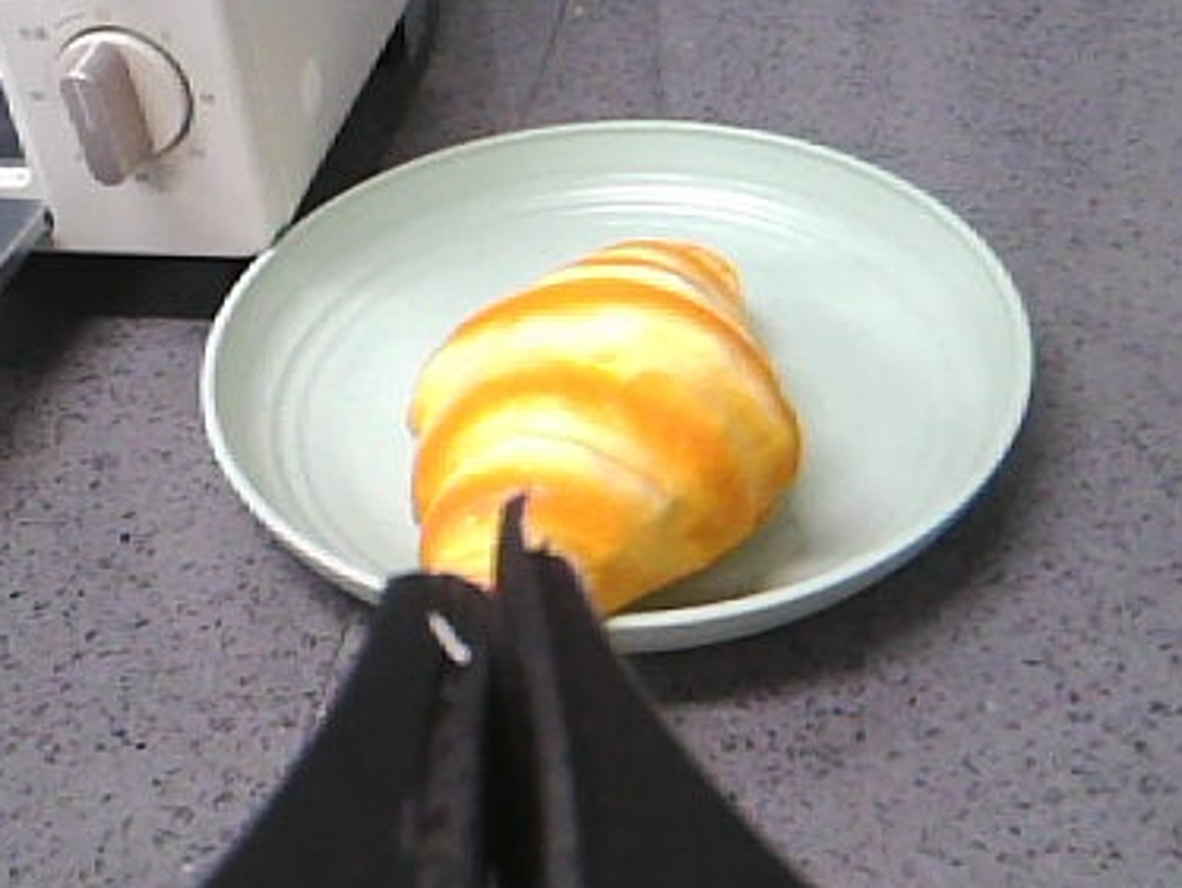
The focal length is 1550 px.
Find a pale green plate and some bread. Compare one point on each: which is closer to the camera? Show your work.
Pale green plate: at (889, 314), depth ≈ 39.7 cm
Bread: at (614, 393), depth ≈ 30.2 cm
Comparison: 30.2 < 39.7
Closer to the camera: bread
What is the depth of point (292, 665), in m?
0.334
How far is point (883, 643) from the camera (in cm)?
32.1
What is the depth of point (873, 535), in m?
0.334
